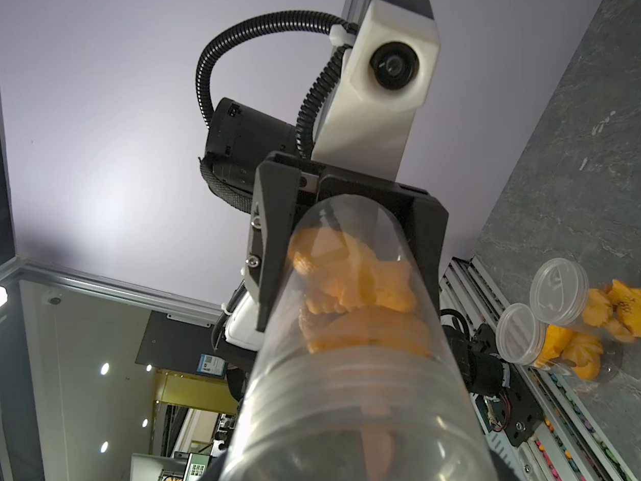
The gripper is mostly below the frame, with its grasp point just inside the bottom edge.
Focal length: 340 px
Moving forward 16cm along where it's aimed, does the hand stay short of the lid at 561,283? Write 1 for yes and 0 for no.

1

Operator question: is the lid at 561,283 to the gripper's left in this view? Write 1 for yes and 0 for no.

0

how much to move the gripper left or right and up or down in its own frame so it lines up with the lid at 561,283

right by 20.5cm; down by 7.2cm

